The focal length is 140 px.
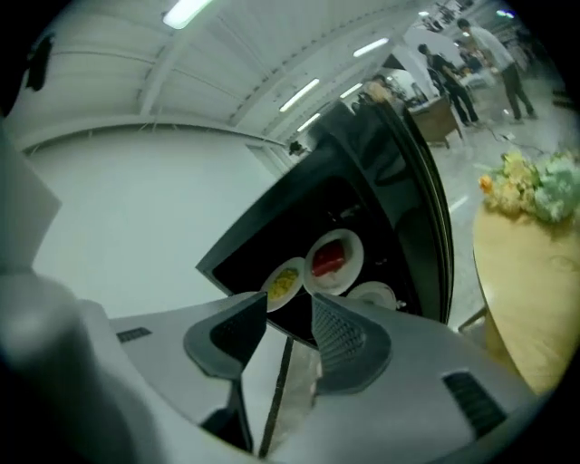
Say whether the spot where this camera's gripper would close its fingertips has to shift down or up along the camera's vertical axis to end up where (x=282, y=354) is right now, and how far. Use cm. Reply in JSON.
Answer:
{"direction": "down", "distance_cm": 104.2}

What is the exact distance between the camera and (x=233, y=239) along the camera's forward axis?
0.211 meters

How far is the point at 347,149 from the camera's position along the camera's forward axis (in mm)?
96

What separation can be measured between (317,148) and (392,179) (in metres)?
0.077

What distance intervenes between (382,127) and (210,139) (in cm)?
275.8

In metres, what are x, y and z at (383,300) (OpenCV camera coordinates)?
(0.238, 0.180, 0.280)

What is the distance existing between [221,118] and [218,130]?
26.3 cm

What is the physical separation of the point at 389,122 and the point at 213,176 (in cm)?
194.9

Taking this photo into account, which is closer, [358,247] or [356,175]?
[356,175]

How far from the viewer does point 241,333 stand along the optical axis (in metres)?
0.068

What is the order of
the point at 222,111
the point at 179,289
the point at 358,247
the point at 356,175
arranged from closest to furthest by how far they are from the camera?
1. the point at 356,175
2. the point at 358,247
3. the point at 179,289
4. the point at 222,111

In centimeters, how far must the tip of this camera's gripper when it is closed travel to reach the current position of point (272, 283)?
24.1

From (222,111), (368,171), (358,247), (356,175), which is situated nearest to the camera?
(368,171)

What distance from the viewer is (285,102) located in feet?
8.345

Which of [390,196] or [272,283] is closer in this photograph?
[390,196]

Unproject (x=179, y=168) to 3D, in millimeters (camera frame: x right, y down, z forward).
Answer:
(-1223, -683, 1224)

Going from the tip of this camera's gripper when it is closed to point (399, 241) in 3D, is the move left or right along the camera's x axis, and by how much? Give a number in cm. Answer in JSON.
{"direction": "right", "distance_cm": 12.7}

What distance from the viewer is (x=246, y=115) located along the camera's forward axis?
7.576 feet

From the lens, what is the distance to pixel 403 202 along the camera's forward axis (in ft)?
0.316

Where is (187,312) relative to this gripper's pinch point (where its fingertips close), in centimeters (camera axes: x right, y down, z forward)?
(-4.5, -1.0, -5.2)

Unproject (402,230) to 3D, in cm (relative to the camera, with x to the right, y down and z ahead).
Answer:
(11.4, 0.2, 11.4)

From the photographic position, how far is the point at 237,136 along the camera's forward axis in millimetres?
2766

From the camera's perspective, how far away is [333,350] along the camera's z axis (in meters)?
0.067

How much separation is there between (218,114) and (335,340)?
3175 mm

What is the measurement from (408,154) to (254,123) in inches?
157.92

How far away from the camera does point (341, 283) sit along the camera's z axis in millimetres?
197

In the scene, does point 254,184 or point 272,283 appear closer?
point 272,283
